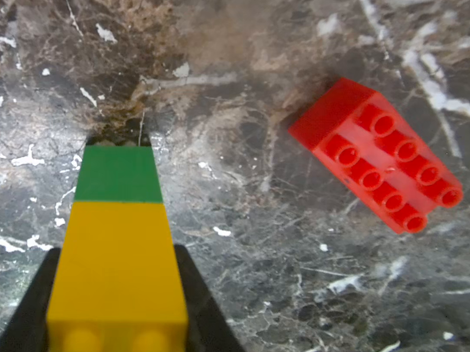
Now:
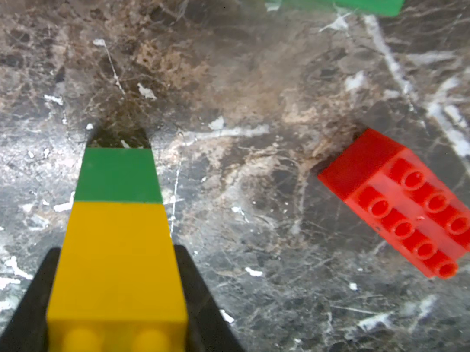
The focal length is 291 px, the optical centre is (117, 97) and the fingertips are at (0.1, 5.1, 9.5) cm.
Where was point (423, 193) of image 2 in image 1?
[393, 140]
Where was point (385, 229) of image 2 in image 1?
[353, 180]
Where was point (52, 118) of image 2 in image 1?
[5, 62]
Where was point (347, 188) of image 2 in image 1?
[316, 138]
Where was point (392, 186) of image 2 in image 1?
[362, 134]
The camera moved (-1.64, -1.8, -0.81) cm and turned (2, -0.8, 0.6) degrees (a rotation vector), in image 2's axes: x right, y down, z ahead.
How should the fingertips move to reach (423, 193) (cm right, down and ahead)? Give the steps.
In image 1: (393, 140)
Lens distortion: small, but non-square pixels can throw off triangulation
Depth by eye ≈ 12.2 cm
Right of the camera ≈ 12.9 cm
Down from the camera ≈ 3.8 cm
From the fingertips = (right, down, depth) - fingertips = (12.9, 3.8, 12.2) - (0.1, 5.1, 9.5) = (12.8, -1.3, 2.7) cm
Would closing now pinch that exact spot? no
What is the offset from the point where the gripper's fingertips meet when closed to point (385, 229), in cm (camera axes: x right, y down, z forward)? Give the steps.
In image 1: (353, 180)
Lens distortion: small, but non-square pixels can throw off triangulation
Depth by eye ≈ 12.7 cm
Right of the camera ≈ 11.7 cm
Down from the camera ≈ 5.4 cm
From the fingertips = (right, down, depth) - fingertips = (11.7, 5.4, 12.7) - (0.1, 5.1, 9.5) = (11.6, 0.3, 3.2) cm
Would closing now pinch that exact spot? no
